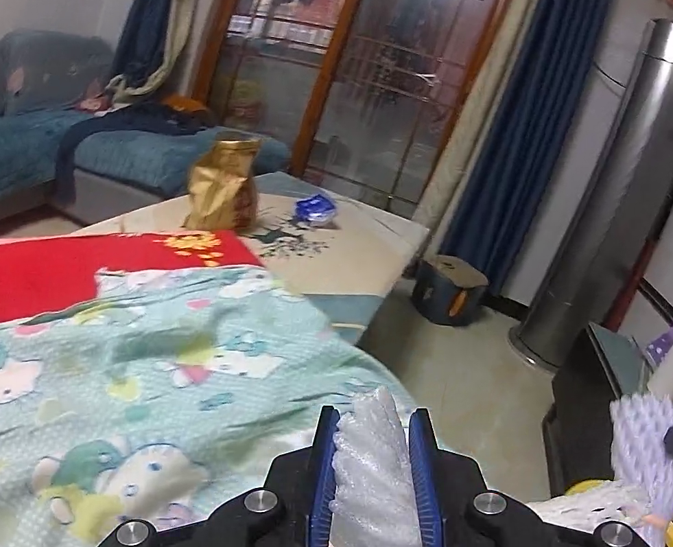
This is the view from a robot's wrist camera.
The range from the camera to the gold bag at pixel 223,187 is 98cm.
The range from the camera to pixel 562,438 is 110cm.
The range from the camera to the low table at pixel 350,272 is 106cm.
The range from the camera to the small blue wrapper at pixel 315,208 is 130cm.
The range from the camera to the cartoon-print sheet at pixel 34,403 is 26cm.
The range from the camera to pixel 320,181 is 258cm.
